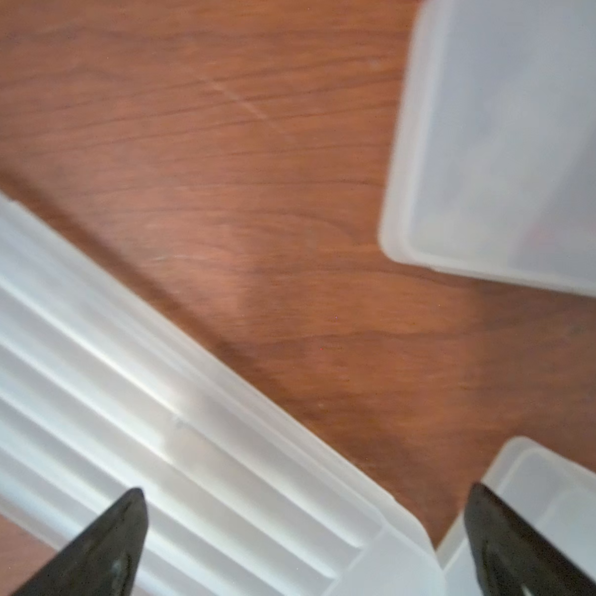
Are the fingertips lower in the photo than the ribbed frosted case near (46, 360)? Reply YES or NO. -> YES
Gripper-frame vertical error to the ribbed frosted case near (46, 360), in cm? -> up: 2.2 cm
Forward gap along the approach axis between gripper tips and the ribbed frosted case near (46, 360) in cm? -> 3.1 cm
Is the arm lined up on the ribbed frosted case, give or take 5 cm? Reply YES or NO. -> NO
